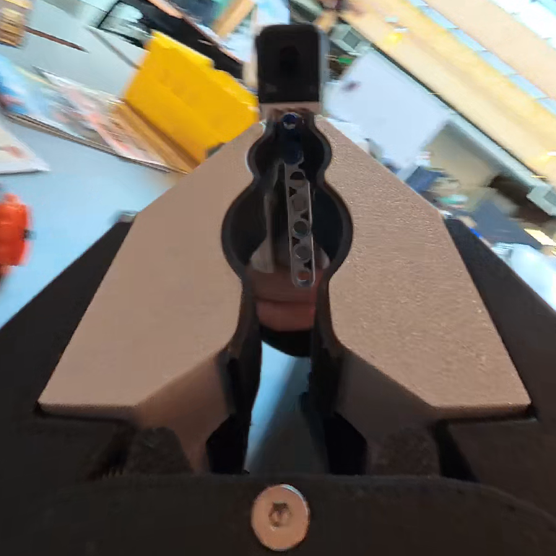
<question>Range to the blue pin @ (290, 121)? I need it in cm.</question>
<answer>Approximately 12.9 cm</answer>
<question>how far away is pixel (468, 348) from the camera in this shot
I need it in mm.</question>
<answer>Approximately 74 mm</answer>
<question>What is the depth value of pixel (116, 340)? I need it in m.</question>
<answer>Approximately 0.077 m</answer>
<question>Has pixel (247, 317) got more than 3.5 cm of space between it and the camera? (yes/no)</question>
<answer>Yes</answer>
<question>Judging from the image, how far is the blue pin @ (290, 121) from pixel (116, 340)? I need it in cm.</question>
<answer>Approximately 7.8 cm</answer>
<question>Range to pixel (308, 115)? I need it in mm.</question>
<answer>Approximately 128 mm</answer>
